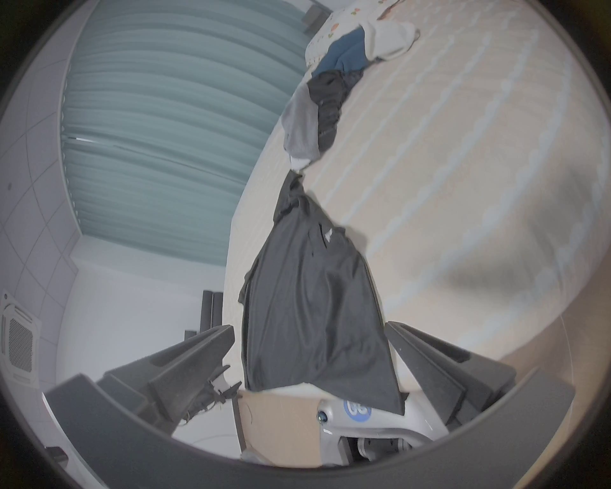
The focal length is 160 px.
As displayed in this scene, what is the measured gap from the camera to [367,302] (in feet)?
0.652

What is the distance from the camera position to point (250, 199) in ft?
3.340

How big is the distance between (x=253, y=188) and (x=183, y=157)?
1.028 metres

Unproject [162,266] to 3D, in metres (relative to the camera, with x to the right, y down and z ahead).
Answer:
(-2.225, 0.343, 2.069)

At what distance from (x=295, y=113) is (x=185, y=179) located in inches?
68.10

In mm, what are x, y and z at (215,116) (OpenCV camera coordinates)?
(-786, -1121, 1102)

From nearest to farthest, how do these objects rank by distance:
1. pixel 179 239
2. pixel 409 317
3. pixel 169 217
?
1. pixel 409 317
2. pixel 169 217
3. pixel 179 239

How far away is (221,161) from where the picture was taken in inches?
56.39

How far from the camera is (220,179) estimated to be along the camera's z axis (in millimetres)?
1570

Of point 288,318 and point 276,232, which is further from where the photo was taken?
point 276,232

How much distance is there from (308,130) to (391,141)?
207 millimetres

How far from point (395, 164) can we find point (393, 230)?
101mm

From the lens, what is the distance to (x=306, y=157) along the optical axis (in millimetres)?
376

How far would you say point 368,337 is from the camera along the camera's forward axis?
0.592ft

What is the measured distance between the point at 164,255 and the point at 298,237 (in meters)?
2.944

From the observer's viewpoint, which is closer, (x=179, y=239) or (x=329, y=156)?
(x=329, y=156)

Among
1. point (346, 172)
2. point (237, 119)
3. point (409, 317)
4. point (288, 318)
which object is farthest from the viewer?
point (237, 119)

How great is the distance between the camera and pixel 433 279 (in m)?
0.142

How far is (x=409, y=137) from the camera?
189 millimetres

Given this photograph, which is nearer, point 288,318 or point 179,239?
point 288,318

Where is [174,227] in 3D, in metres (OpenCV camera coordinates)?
(-1.759, -0.227, 1.864)

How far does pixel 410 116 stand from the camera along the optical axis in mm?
187

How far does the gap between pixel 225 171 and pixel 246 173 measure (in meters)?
0.221
